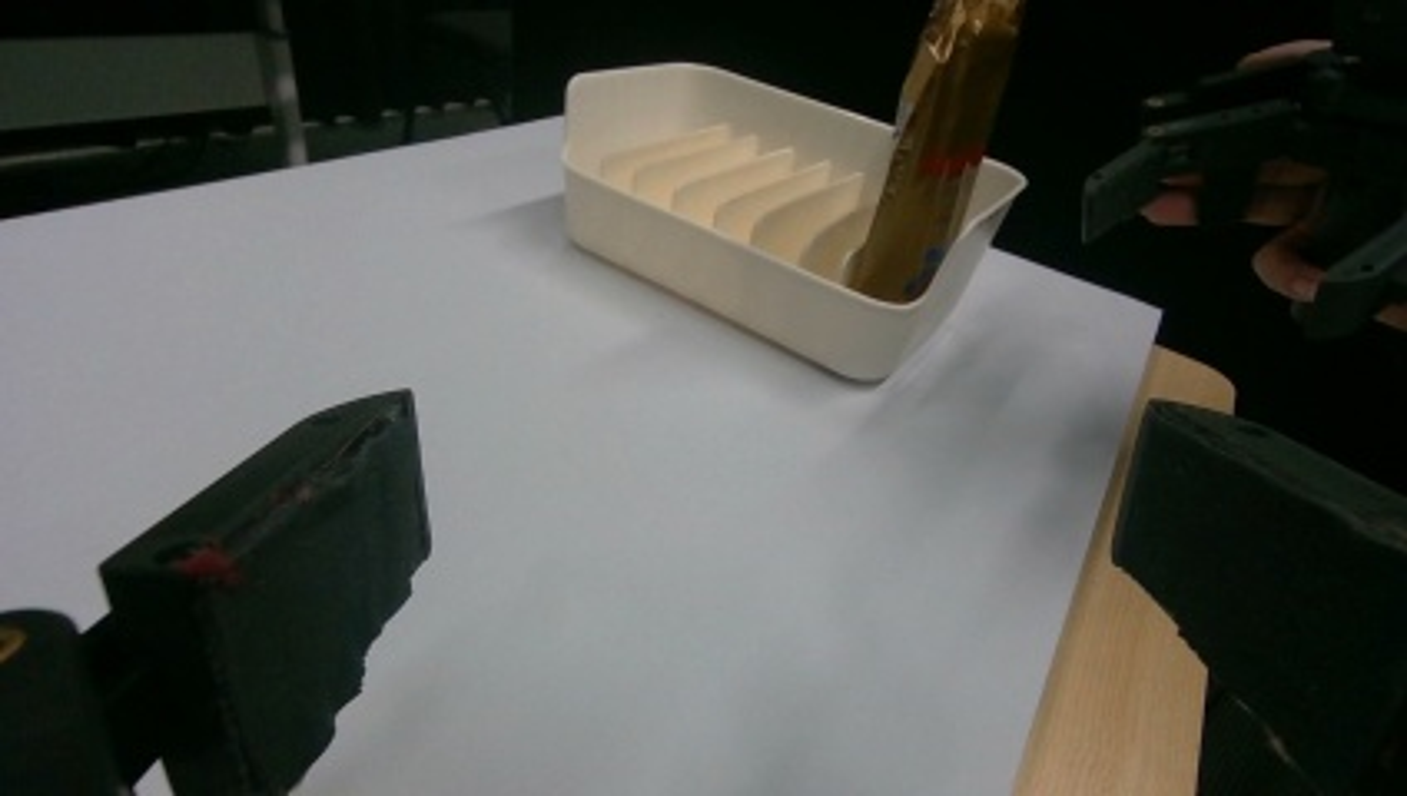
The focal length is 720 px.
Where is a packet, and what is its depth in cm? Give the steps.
Position in the image: (940, 150)
Edge pixels: (895, 133), (981, 160)
Apparent span = √((981 − 895)² + (160 − 133)²) = 90 px
True span ≈ 3.9 cm
Depth = focal length × true span / apparent span = 720 × 3.9 / 90 = 31.2 cm
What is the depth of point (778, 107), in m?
0.46
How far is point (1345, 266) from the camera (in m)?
0.21
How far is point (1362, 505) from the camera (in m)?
0.06
